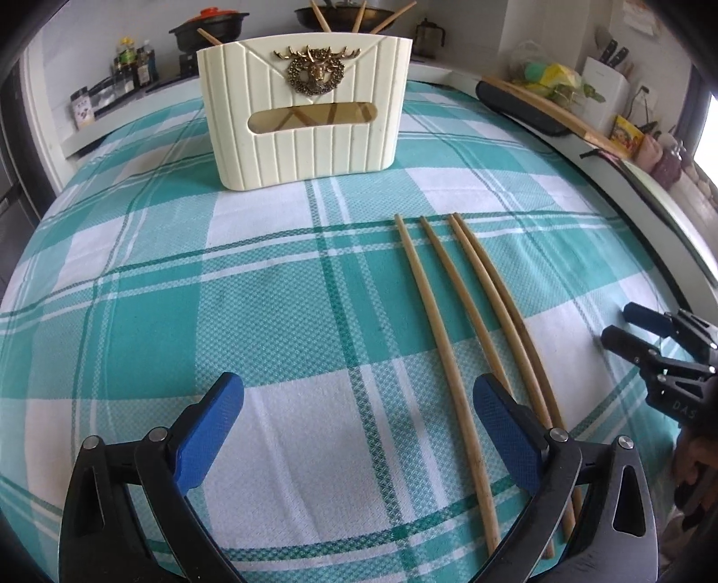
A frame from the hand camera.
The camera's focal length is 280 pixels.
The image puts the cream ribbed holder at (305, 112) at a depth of 16.7 cm.
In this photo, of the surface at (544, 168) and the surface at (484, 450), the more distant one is the surface at (544, 168).
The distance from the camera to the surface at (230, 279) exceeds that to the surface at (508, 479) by 5.7 cm.
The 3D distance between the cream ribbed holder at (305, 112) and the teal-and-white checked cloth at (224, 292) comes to 13.9 cm.
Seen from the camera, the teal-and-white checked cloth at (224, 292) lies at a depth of 14.7 cm.
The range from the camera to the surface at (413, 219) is 19.5 cm.
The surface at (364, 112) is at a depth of 18.0 cm.
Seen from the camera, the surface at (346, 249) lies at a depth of 17.1 cm.
